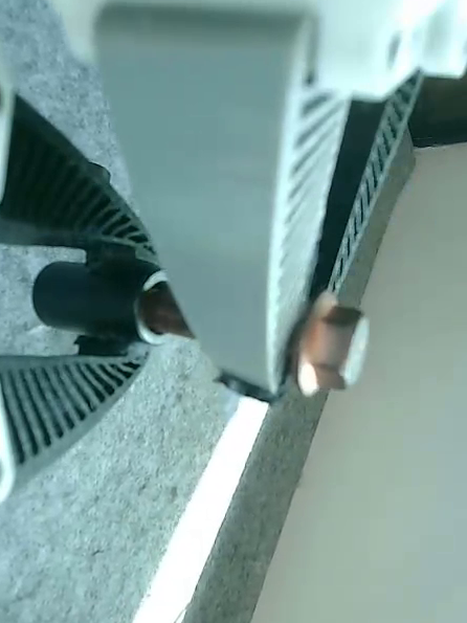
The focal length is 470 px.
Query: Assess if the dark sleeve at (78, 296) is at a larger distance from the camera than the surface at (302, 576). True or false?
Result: False.
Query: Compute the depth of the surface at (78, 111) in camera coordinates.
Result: Roughly 23.4 cm.
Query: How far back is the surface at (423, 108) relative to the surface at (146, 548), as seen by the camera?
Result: Roughly 38.9 cm.
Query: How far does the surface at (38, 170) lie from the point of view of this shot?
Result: Roughly 8.0 cm.
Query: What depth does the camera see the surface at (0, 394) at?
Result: Roughly 7.3 cm.
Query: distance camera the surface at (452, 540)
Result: Roughly 37.7 cm.
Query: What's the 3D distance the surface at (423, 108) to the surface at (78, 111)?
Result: Roughly 59.1 cm.
